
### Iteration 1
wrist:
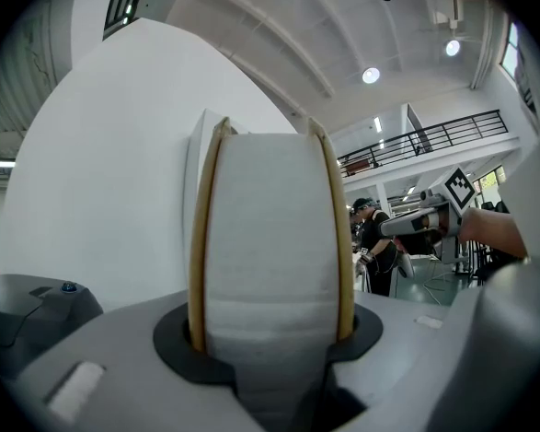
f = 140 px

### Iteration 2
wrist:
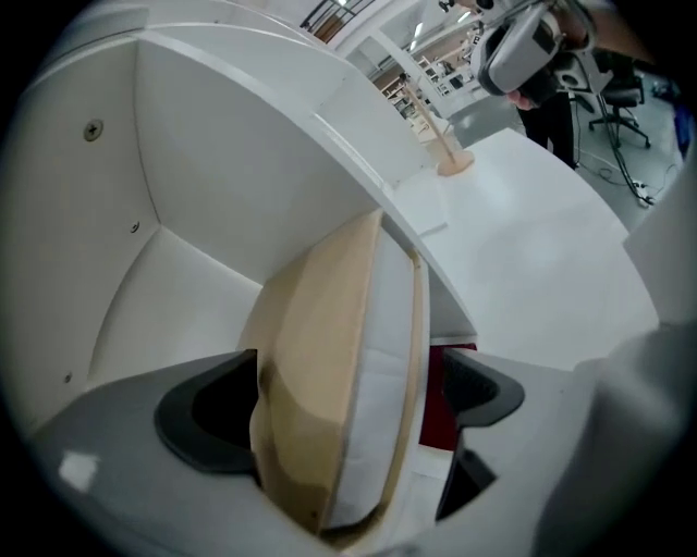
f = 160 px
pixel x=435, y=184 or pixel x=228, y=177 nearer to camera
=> pixel x=228, y=177
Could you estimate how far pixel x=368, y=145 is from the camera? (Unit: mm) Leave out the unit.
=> 560
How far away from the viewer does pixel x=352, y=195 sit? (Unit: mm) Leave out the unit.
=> 86
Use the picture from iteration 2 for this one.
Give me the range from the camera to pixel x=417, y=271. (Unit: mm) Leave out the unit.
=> 102
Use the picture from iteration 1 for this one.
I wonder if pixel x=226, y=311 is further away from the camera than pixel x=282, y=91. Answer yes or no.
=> no
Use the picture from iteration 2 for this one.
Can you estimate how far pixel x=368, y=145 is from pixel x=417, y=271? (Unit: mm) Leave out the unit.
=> 704
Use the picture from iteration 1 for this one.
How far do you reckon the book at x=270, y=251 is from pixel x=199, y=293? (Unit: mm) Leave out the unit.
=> 44
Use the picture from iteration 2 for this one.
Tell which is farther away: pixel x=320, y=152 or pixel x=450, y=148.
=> pixel x=450, y=148
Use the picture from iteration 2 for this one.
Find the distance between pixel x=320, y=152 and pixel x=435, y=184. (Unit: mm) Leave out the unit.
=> 608
